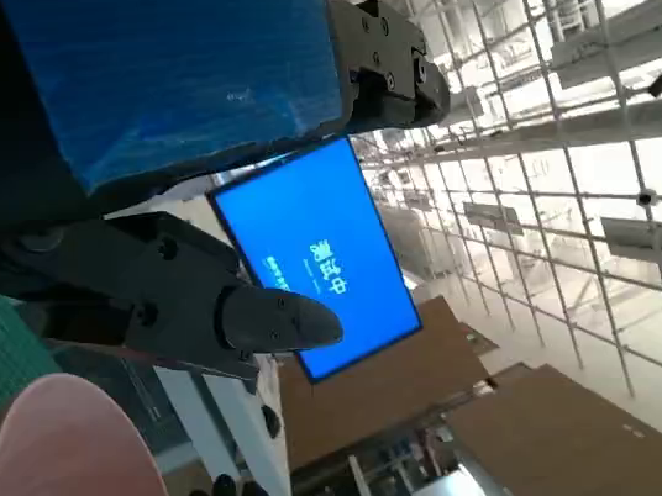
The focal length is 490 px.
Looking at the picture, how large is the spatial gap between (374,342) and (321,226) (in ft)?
1.118

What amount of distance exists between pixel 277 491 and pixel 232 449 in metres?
0.142

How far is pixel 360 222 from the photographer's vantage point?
1.216m

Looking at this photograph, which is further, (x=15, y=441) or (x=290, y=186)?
(x=290, y=186)

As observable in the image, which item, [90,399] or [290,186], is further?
[290,186]

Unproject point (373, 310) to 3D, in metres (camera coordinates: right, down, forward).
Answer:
(0.112, 0.163, 1.259)

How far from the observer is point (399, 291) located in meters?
1.263

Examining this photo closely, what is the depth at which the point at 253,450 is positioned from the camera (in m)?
1.062

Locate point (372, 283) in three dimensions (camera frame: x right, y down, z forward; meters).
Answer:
(0.108, 0.091, 1.247)

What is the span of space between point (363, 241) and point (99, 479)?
3.049ft

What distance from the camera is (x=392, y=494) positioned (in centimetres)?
306.7

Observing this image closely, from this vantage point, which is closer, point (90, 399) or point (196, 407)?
point (90, 399)

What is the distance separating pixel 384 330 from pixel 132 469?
96.1cm

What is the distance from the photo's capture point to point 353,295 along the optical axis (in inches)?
48.96

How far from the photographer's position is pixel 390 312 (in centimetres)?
126.9

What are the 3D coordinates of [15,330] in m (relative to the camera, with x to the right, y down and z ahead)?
(-0.284, 0.074, 0.444)

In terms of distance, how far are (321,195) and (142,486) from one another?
895 millimetres

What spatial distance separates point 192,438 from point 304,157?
0.682 m

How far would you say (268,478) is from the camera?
3.528 ft

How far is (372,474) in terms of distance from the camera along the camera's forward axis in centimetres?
329.6

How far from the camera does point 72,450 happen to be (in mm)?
335
